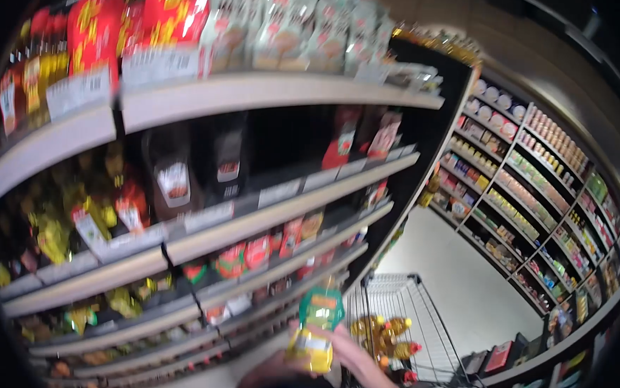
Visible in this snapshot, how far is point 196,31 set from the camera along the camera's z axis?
7.16 inches

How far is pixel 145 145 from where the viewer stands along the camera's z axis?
0.744ft

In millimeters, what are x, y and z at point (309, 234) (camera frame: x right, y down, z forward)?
(-1, 135, 724)

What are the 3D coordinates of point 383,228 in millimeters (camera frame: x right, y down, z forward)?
(393, 186, 1115)

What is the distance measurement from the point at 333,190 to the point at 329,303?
0.885 feet

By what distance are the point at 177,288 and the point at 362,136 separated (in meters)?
0.727

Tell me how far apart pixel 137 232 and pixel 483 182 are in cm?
342.3

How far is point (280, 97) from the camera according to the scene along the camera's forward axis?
0.259 m

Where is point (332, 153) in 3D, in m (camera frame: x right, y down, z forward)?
(0.056, -0.099, 0.528)

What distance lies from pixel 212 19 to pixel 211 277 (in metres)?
0.603

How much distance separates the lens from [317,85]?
0.285 metres

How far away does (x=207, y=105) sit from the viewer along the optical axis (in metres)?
0.220

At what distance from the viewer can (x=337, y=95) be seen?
0.317 meters

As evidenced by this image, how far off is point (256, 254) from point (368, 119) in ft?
1.703

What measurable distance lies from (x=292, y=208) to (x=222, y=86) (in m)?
0.298

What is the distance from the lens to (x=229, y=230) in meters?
0.362

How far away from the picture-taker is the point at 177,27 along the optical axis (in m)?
0.164

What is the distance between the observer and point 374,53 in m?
0.482
